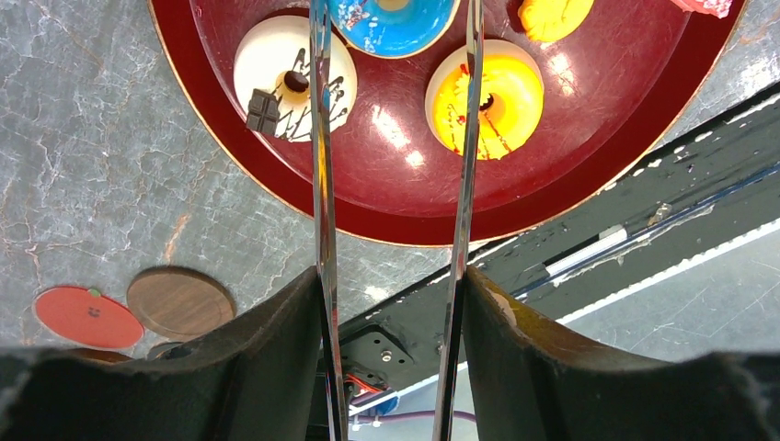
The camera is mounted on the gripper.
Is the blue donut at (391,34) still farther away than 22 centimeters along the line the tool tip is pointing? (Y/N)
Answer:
N.
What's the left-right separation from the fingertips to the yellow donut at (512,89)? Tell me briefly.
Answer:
Best guess: 6.7 centimeters right.
